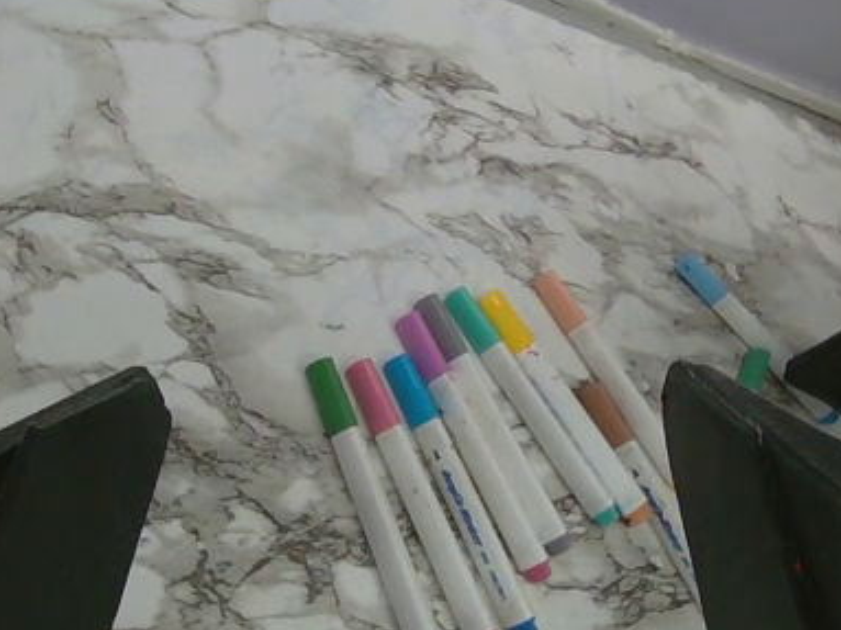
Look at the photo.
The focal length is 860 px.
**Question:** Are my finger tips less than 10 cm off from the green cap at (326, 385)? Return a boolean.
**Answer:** false

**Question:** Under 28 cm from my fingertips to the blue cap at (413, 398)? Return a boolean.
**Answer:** true

